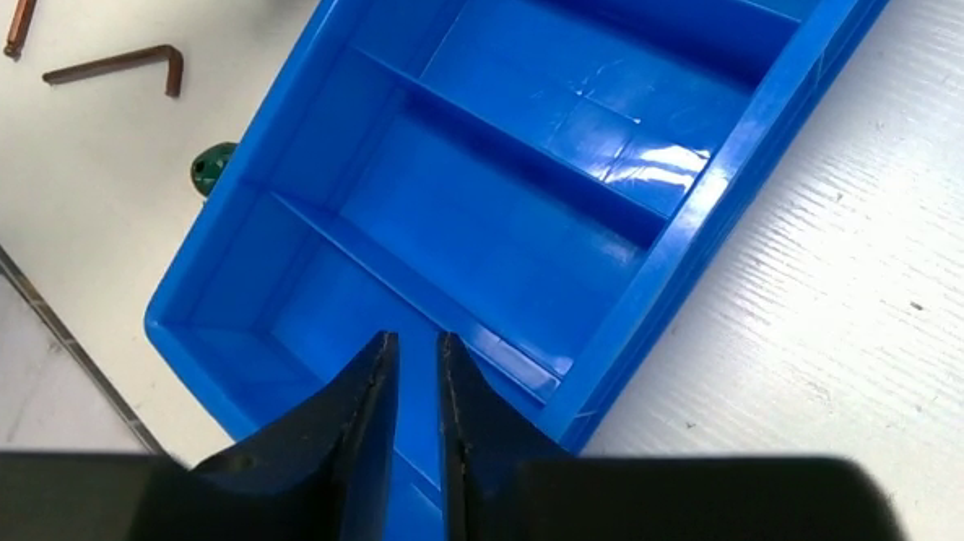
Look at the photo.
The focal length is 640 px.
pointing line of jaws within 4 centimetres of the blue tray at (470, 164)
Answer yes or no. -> no
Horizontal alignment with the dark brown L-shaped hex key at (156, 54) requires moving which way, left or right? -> left
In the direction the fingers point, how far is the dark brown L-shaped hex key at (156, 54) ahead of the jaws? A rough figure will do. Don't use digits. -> thirty-four centimetres
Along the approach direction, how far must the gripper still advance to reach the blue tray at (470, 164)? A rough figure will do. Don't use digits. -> seventeen centimetres
